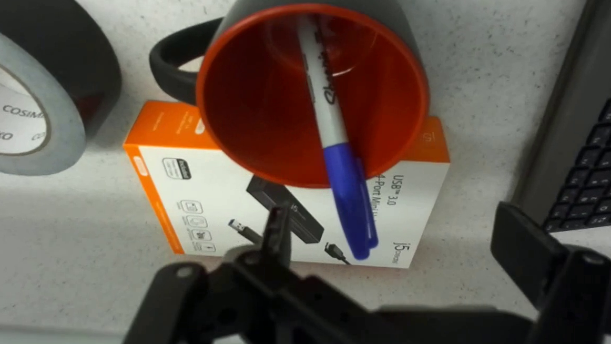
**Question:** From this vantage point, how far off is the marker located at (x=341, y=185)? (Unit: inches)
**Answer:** 6.5 inches

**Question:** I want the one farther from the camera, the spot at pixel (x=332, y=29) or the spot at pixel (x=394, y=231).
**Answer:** The spot at pixel (x=394, y=231)

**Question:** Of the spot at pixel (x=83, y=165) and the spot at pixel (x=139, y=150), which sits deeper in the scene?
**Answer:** The spot at pixel (x=83, y=165)

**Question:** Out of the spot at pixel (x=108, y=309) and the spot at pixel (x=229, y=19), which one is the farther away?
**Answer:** The spot at pixel (x=108, y=309)

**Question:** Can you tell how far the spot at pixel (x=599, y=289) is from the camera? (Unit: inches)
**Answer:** 3.6 inches

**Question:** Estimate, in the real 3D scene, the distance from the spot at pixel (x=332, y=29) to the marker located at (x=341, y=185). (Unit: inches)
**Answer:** 3.5 inches

